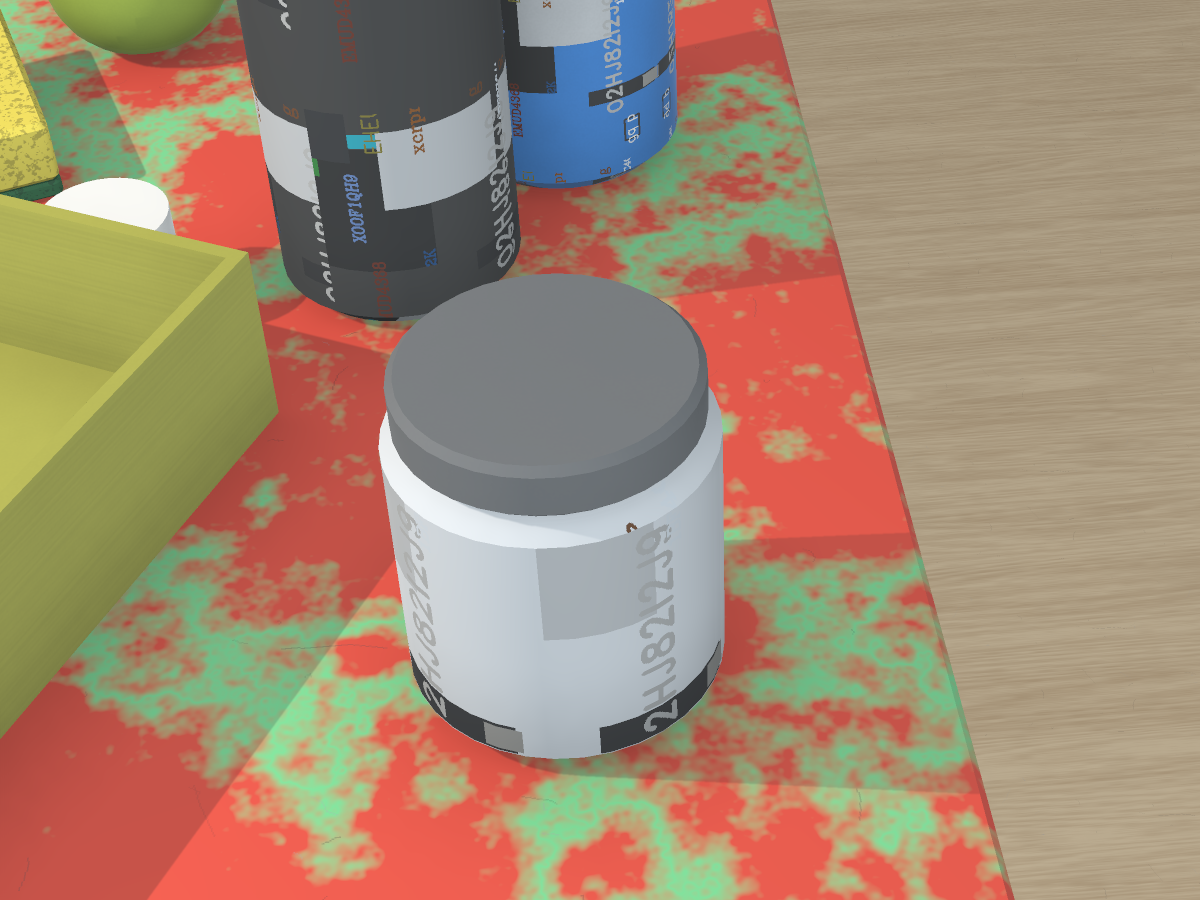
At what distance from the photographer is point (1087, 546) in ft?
5.120

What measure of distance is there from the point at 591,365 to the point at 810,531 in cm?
12.1

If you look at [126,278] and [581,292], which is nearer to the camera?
[581,292]

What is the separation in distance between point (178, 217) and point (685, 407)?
300 mm

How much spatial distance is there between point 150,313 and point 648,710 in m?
0.209

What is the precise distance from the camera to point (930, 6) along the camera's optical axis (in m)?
2.195

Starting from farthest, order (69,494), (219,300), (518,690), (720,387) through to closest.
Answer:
(720,387) > (219,300) > (69,494) > (518,690)

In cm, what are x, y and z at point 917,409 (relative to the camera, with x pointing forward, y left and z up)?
(169.2, -26.1, 3.3)

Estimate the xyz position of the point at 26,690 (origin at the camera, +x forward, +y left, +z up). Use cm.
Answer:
(53.3, 14.9, -6.2)

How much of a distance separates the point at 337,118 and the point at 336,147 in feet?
0.034

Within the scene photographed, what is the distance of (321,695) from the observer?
1.752 ft

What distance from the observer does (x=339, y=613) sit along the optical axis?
1.826ft

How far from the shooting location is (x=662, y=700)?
0.504m

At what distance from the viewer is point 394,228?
625 millimetres

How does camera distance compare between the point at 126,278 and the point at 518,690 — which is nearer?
the point at 518,690

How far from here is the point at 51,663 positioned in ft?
1.776

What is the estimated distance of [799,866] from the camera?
486 mm
